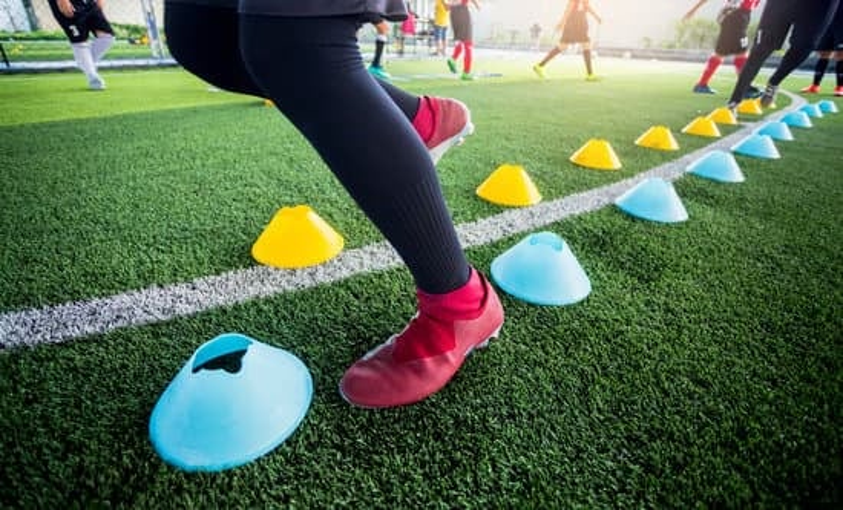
<question>How wide is the soccer cleat seen at <426, 348> from the gripper's point of view?
A. 173mm B. 48mm C. 91mm</question>
<answer>C. 91mm</answer>
<question>width of the blue disc cone in grass seen at <230, 405>?
A. 92mm B. 419mm C. 892mm D. 197mm</question>
<answer>D. 197mm</answer>
<question>Looking at this photo, what's the depth of the blue disc cone in grass seen at <230, 405>?
A. 577mm B. 371mm</question>
<answer>A. 577mm</answer>
<question>Longest side of the yellow marker cone seen at <296, 239> — how long?
A. 169mm B. 88mm C. 323mm D. 620mm</question>
<answer>A. 169mm</answer>
